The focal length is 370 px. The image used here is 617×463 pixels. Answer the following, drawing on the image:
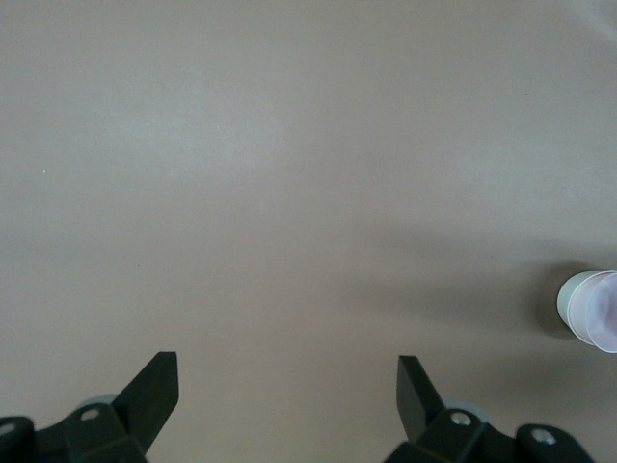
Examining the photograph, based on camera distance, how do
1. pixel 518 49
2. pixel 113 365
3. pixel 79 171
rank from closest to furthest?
pixel 518 49 < pixel 79 171 < pixel 113 365

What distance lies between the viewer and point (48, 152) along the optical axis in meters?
0.579

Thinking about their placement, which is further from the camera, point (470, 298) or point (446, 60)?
point (470, 298)

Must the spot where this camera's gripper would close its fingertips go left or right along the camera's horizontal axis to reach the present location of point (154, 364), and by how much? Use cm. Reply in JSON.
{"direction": "left", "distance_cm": 4.8}

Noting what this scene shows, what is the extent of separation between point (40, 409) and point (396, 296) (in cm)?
63.4

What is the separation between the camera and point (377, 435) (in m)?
0.626

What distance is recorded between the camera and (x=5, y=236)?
59.8 cm

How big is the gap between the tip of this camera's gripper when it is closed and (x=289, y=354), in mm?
468

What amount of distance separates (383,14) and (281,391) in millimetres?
607

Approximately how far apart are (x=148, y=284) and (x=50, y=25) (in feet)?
1.361

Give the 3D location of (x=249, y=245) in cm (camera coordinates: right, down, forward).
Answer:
(-9.8, 1.6, 59.1)

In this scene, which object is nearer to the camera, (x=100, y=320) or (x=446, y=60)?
(x=446, y=60)

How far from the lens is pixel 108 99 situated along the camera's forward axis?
567 millimetres

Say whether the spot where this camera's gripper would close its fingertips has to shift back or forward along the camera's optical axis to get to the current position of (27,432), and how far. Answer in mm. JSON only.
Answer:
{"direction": "back", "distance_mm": 62}

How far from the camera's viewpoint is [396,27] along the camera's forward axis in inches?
21.41

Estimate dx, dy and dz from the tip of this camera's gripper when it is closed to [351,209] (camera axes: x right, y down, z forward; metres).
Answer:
(0.072, -0.102, 0.416)

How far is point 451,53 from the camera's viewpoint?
54.7 centimetres

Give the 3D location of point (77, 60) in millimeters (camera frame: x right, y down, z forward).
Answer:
(-354, -265, 560)

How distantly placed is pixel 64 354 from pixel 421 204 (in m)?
0.639

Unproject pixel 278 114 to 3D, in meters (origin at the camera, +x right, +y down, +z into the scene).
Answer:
(-0.050, -0.184, 0.565)

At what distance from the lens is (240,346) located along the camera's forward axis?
0.613 m

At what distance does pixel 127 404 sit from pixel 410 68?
1.860 ft

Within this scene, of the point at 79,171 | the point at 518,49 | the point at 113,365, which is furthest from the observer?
the point at 113,365

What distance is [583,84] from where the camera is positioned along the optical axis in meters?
0.548

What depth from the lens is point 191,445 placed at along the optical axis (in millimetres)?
640

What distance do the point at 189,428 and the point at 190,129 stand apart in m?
0.498

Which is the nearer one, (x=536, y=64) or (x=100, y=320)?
(x=536, y=64)
